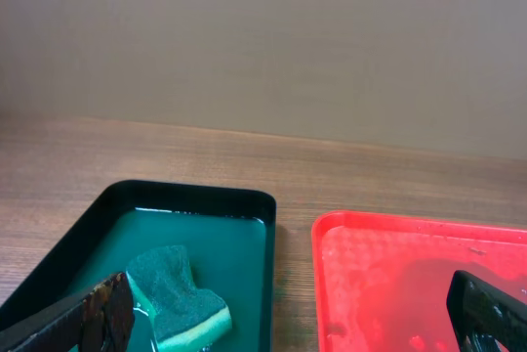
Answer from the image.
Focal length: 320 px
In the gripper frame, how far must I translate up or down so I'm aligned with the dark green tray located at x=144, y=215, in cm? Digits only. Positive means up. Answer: -12.9
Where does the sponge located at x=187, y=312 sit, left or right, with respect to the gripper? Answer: left
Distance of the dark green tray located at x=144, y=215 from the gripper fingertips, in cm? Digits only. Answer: 31.9
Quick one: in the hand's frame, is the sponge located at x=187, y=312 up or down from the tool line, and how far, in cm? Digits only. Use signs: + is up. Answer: -12.6
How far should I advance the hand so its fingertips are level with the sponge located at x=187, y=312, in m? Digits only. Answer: 0.099
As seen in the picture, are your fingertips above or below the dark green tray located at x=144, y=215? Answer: below
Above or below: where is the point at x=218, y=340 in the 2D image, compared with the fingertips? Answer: below
